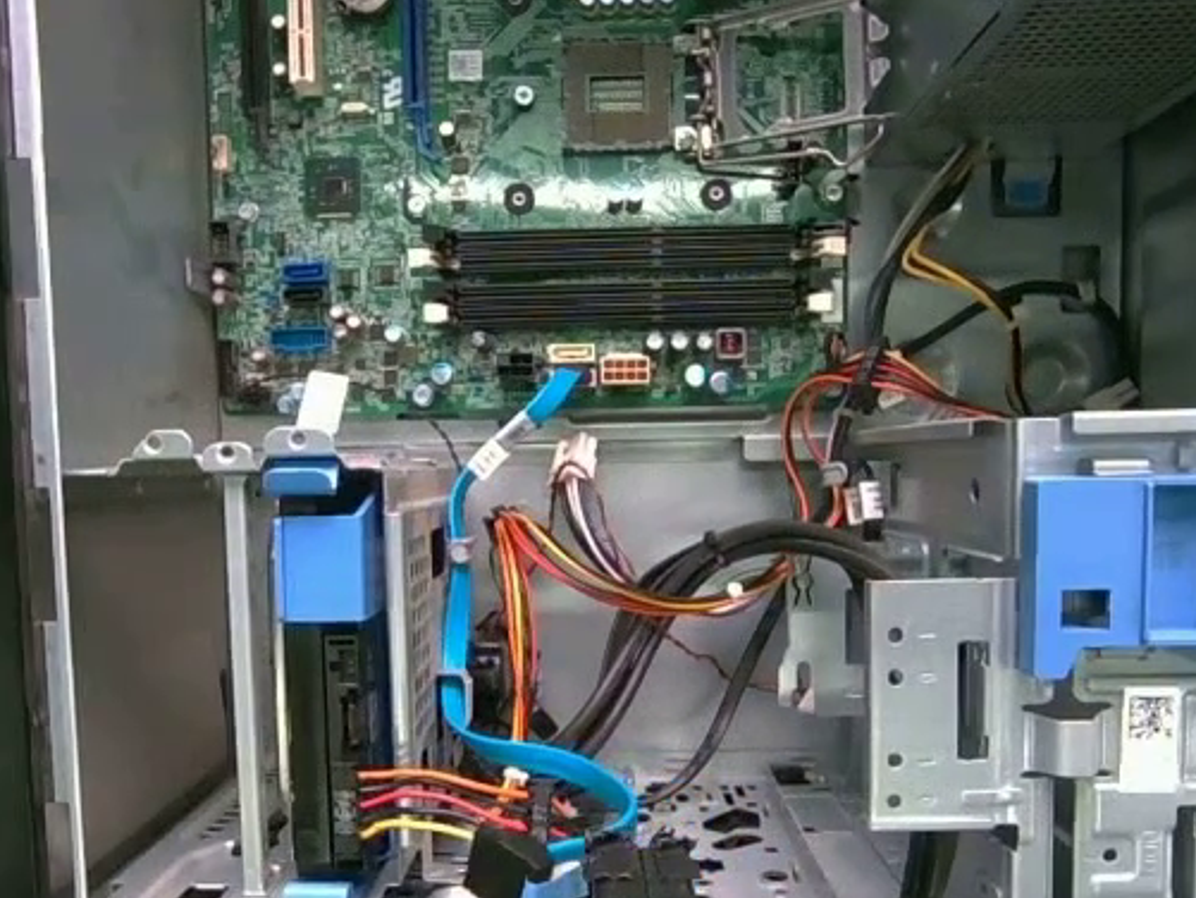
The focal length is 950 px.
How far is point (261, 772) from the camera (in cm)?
24.4
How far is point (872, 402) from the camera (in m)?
0.331
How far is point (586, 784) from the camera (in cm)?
25.2
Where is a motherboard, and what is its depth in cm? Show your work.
Pixel: (504, 163)
Opposite edges: (211, 180), (843, 180)
Apparent size = 843 - 211 = 632 px
Actual size ~ 24.4 cm
Depth = focal length * actual size / apparent size = 950 * 24.4 / 632 = 36.7 cm
